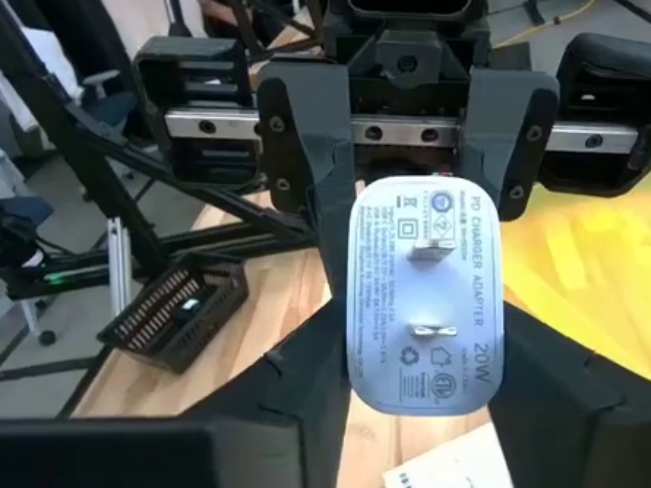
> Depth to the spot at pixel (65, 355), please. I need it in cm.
Depth: 210.2 cm.
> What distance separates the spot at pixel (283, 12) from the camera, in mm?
Looks like 1760 mm.
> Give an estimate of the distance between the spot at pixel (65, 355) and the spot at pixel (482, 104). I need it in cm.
My estimate is 231.4 cm.
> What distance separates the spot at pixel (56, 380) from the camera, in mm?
Close to 1998 mm.
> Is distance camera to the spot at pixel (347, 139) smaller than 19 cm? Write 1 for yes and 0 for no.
1
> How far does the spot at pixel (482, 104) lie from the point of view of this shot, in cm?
Roughly 14.2 cm from the viewpoint.
